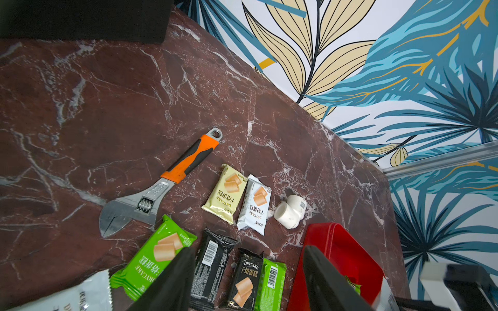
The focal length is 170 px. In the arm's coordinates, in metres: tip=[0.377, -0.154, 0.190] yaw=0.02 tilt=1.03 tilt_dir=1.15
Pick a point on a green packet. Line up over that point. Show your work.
Green packet: pixel (170, 238)
Spot straight below the gripper: (172, 244)
Error right in the picture ≈ -0.004 m
Error up in the picture ≈ 0.007 m
Picture right, in the arm's axes = (cos(yaw), sin(yaw)) = (cos(0.02), sin(0.02)) = (1.000, 0.020)
Picture up, in the arm's axes = (-sin(yaw), cos(yaw)) = (-0.020, 1.000)
Move = error right × picture right + error up × picture up = -0.004 × (1.000, 0.020) + 0.007 × (-0.020, 1.000) = (-0.004, 0.007) m
Goal = tip + move = (0.377, -0.154) + (-0.004, 0.007) = (0.373, -0.147) m
Distance to move = √((-0.004)² + 0.007²) = 0.008 m
Lined up before the move (within 0.02 m)? 0.008 < 0.02, so yes
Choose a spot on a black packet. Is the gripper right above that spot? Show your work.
Black packet: pixel (249, 264)
Spot straight below the gripper: (172, 244)
Error right in the picture ≈ 0.111 m
Error up in the picture ≈ -0.026 m
Picture right, in the arm's axes = (cos(yaw), sin(yaw)) = (cos(0.02), sin(0.02)) = (1.000, 0.020)
Picture up, in the arm's axes = (-sin(yaw), cos(yaw)) = (-0.020, 1.000)
Move = error right × picture right + error up × picture up = 0.111 × (1.000, 0.020) + (-0.026) × (-0.020, 1.000) = (0.112, -0.024) m
Goal = tip + move = (0.377, -0.154) + (0.112, -0.024) = (0.489, -0.178) m
Distance to move = √(0.112² + (-0.024)²) = 0.115 m
Lined up (within 0.02 m)? 0.115 ≥ 0.02, so no
